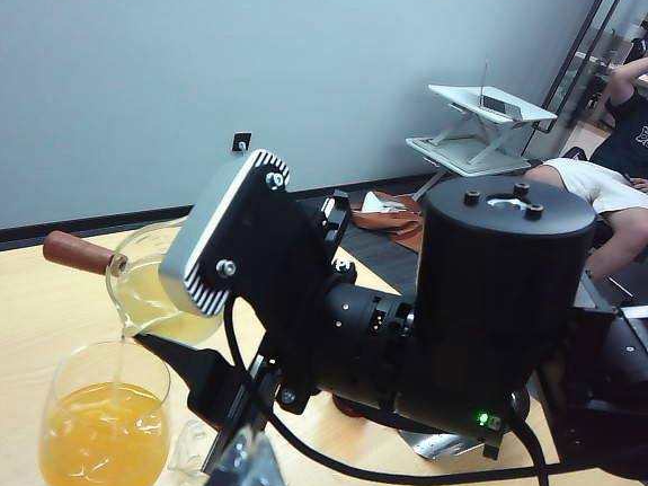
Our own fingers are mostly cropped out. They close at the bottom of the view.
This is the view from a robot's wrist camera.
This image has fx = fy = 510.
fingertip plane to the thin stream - 7.0 inches.
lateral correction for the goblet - Left.
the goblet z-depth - 11.2 inches.
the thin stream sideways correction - 4.0 inches to the left.
